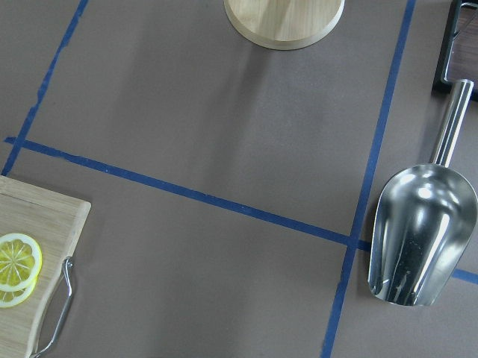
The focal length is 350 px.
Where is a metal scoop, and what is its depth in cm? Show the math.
Location: (426, 218)
Opposite edges: (404, 304), (460, 79)
Size in the image = sqrt((460 - 404)^2 + (304 - 79)^2) = 232 px
Real size: about 23.9 cm
Depth = focal length * real size / size in the image = 350 * 23.9 / 232 = 36.1 cm
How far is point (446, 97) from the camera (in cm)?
40.5
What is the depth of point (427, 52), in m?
0.417
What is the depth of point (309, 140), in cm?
39.7
